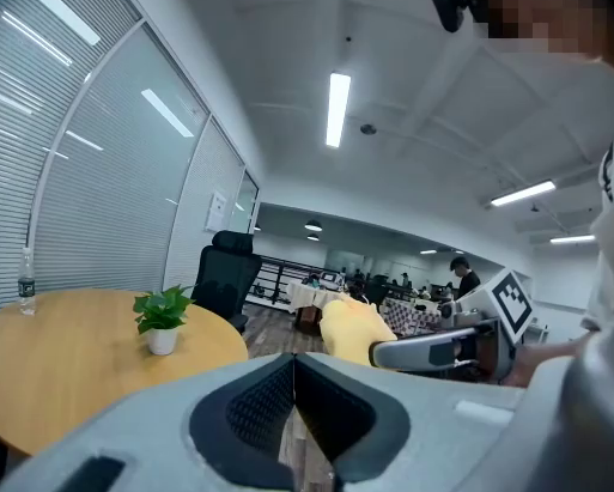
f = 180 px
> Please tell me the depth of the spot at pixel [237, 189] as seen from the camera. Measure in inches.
101.5 in.
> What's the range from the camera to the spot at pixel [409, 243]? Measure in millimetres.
4418 mm.
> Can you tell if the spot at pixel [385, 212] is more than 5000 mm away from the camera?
No.
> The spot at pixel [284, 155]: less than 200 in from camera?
Yes.
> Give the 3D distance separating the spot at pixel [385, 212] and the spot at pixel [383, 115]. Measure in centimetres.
177.3 cm.
